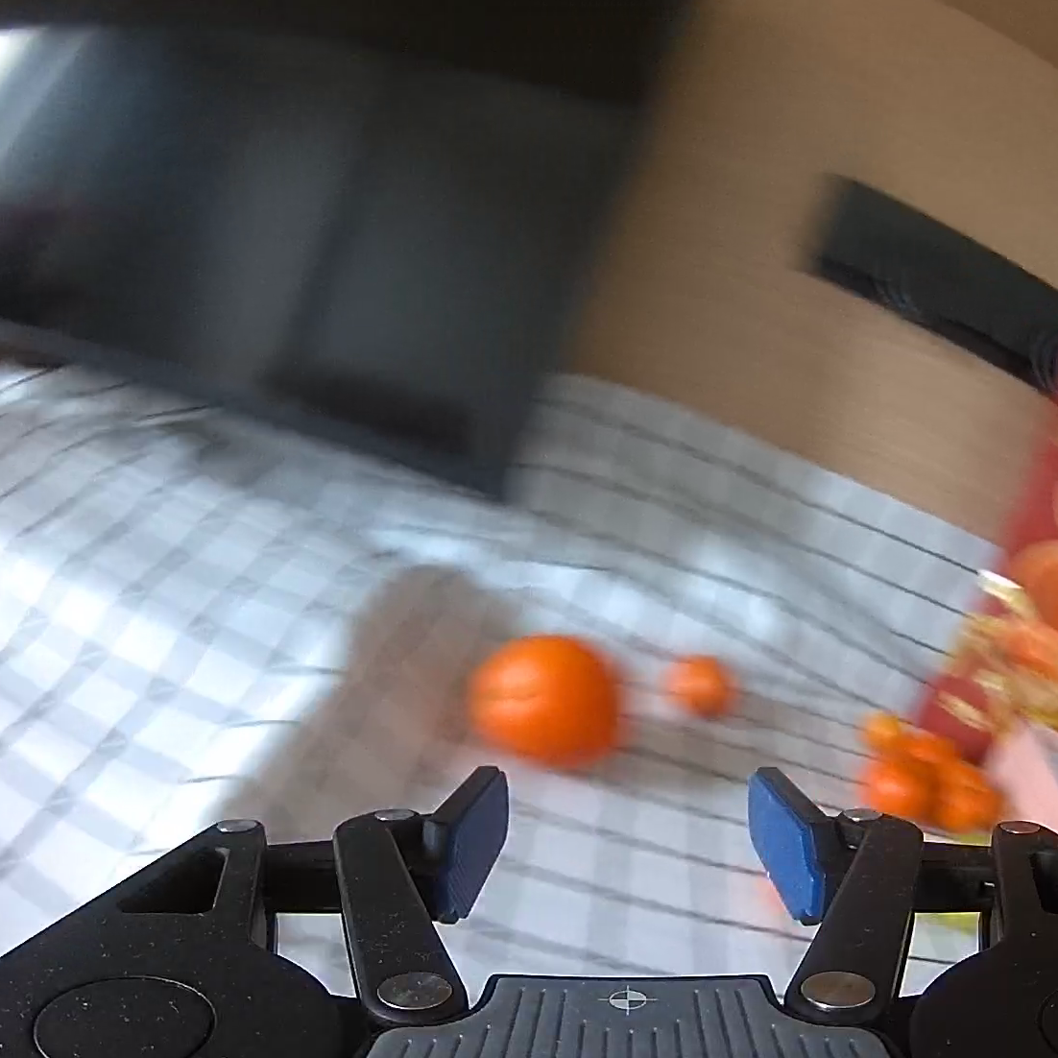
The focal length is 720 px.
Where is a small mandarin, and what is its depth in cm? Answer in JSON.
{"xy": [701, 685], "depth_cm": 44.5}
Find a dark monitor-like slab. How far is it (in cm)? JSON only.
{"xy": [258, 244], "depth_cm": 36.6}
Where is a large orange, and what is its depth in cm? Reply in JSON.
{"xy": [547, 696], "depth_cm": 32.1}
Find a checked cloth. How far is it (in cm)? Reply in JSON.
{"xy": [95, 571], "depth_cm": 28.6}
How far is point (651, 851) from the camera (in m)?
0.325
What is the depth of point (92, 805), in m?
0.212
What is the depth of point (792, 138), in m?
0.454
